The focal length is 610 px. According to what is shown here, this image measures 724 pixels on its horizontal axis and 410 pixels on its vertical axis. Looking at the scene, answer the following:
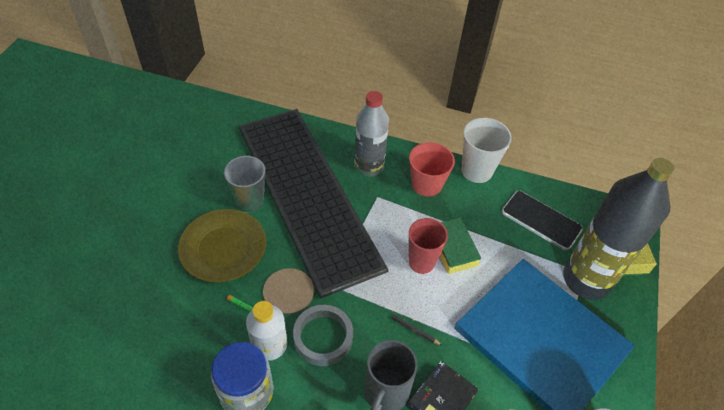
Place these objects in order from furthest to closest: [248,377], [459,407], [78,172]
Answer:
[78,172] → [459,407] → [248,377]

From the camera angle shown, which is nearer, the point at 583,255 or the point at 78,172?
the point at 583,255

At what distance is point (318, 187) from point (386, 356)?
1.235 feet

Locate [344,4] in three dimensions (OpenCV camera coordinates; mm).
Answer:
(-76, -867, 2656)

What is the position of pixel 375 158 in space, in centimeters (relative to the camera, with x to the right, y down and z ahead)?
(2.6, -9.0, 118.2)

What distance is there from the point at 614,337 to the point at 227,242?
685 millimetres

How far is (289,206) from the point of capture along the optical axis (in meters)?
1.148

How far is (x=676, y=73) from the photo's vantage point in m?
2.477

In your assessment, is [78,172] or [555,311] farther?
[78,172]

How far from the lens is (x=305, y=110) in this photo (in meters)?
2.262

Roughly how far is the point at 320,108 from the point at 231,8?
0.712m

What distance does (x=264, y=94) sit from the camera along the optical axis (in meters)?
2.304

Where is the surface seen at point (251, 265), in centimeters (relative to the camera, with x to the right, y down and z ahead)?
(-19.4, 10.6, 107.6)

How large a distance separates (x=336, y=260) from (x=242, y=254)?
17.1 cm

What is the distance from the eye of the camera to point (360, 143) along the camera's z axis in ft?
3.803

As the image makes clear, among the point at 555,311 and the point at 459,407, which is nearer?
the point at 459,407

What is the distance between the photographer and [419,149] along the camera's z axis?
1182mm

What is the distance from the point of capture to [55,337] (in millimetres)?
995

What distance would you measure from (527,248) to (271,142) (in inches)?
21.37

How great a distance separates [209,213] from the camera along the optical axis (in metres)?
1.136

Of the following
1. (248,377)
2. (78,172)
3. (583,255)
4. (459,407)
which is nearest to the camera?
(248,377)

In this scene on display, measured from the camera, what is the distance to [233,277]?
1.059 meters

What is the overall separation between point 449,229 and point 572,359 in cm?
30.1
